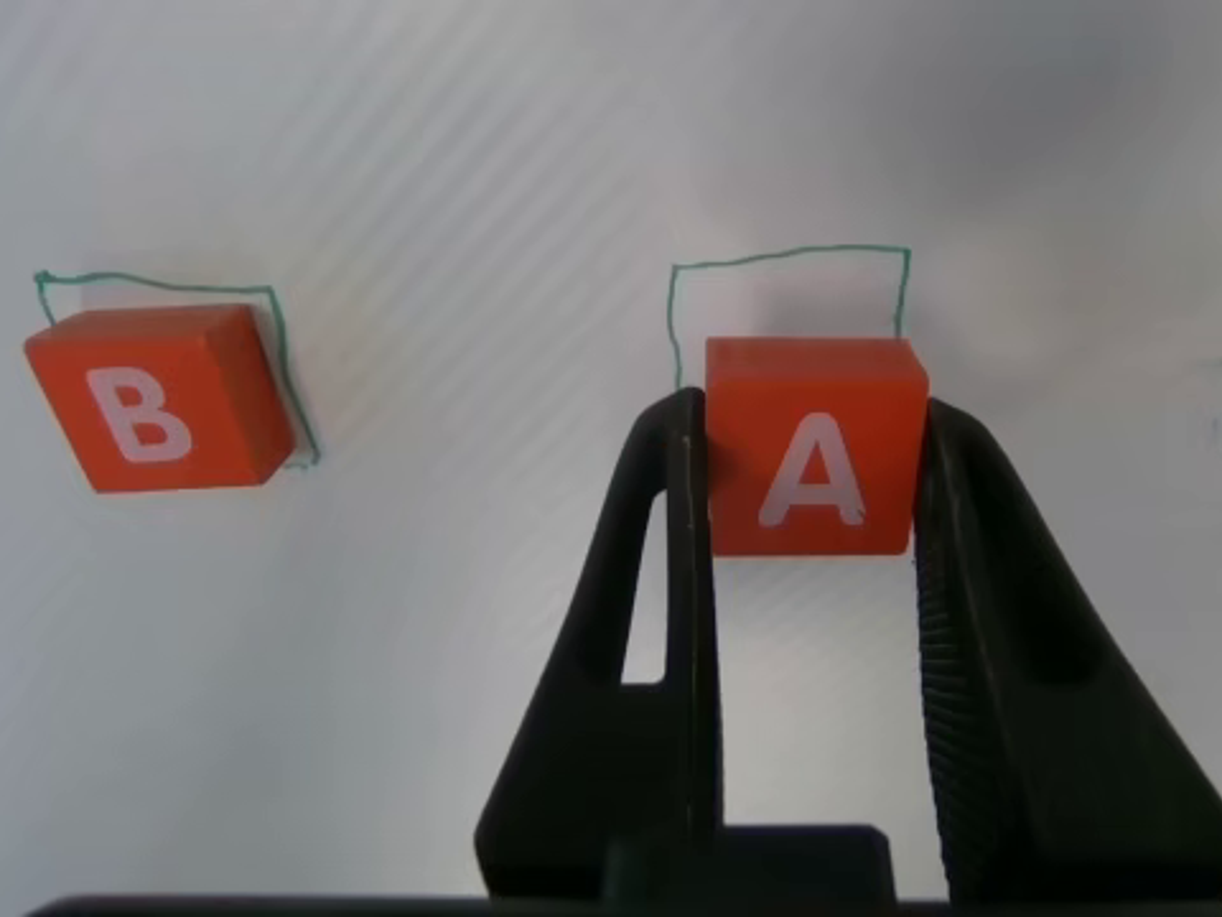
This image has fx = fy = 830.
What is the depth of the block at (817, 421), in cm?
12.0
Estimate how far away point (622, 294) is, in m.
0.15
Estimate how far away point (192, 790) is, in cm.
20.5
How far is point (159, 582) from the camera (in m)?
0.17
